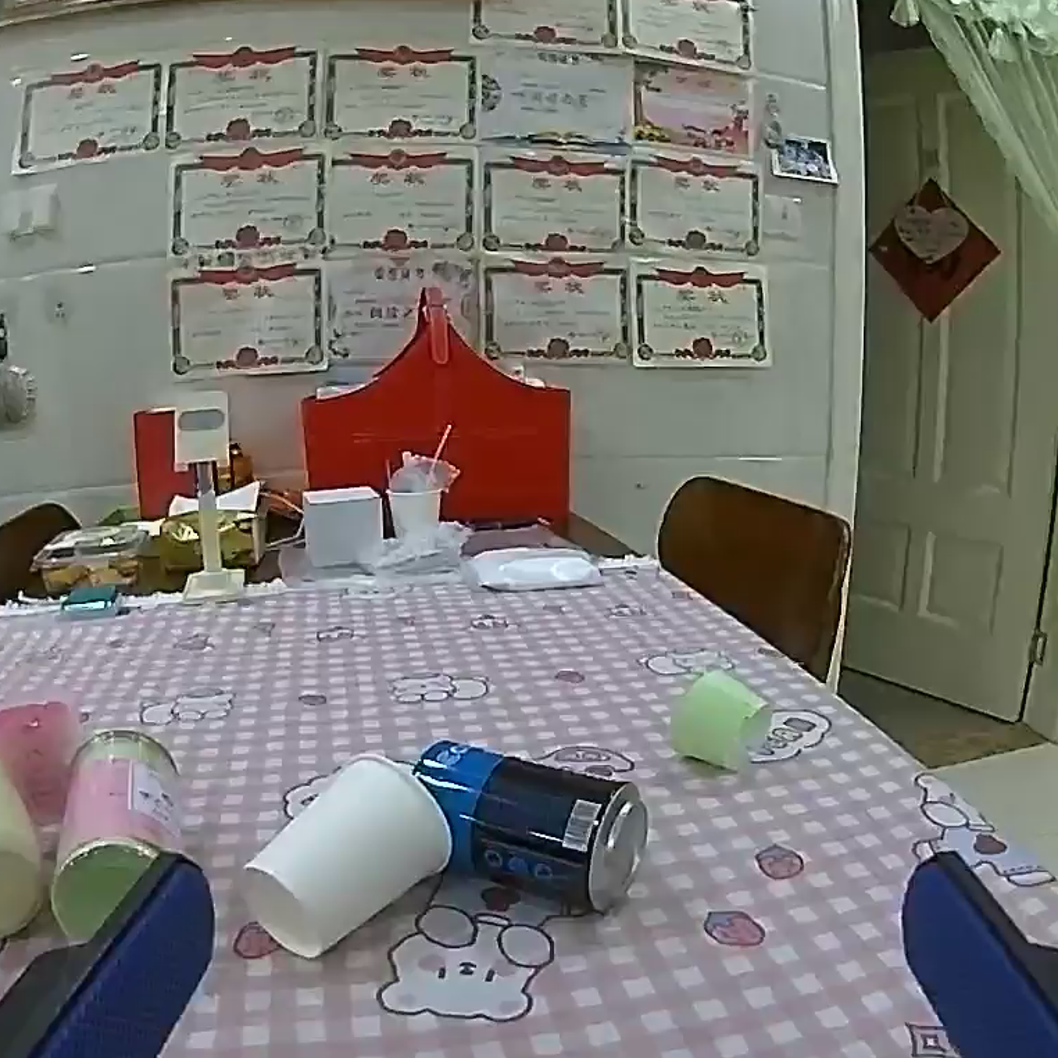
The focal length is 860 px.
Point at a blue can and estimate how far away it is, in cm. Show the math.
Location: (556, 833)
Edge pixels: (443, 810), (640, 856)
Apparent size = sqrt((640 - 443)^2 + (856 - 810)^2) = 202 px
Real size ≈ 10.0 cm
Depth = focal length * real size / apparent size = 860 * 10.0 / 202 = 42.6 cm
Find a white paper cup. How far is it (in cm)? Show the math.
Location: (378, 833)
Edge pixels: (304, 810), (384, 906)
Apparent size = sqrt((384 - 304)^2 + (906 - 810)^2) = 125 px
Real size ≈ 5.9 cm
Depth = focal length * real size / apparent size = 860 * 5.9 / 125 = 40.6 cm
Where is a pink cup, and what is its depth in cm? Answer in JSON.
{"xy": [39, 740], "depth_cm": 44.8}
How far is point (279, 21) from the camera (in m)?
1.183
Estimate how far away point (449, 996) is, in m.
0.351
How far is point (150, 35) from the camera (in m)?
1.128
